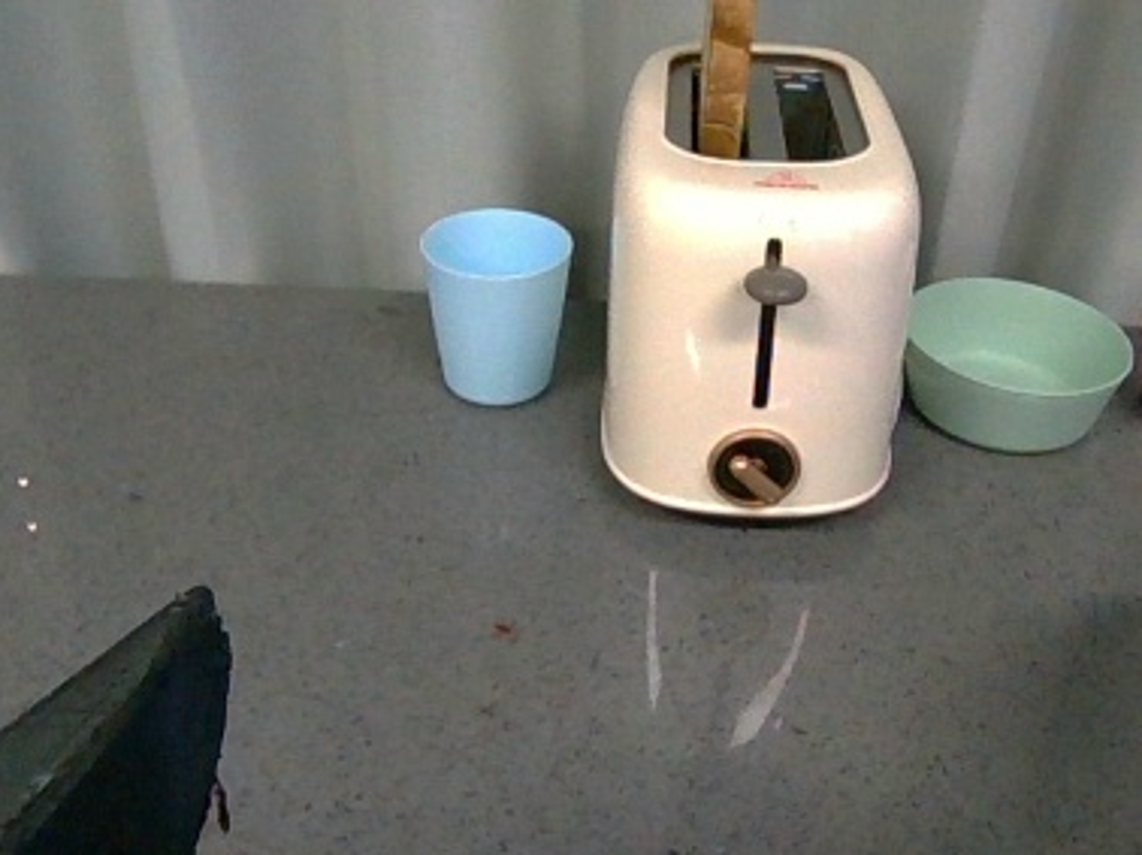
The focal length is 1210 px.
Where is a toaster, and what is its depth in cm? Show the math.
Pixel: (765, 255)
Endpoints: (611, 266), (909, 289)
Size in the image = sqrt((909 - 611)**2 + (289 - 266)**2) = 299 px
Real size ~ 12.5 cm
Distance from the camera = focal length * real size / size in the image = 1210 * 12.5 / 299 = 50.6 cm
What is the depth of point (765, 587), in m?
0.528
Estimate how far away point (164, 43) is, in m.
0.658
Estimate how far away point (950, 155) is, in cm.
68.1
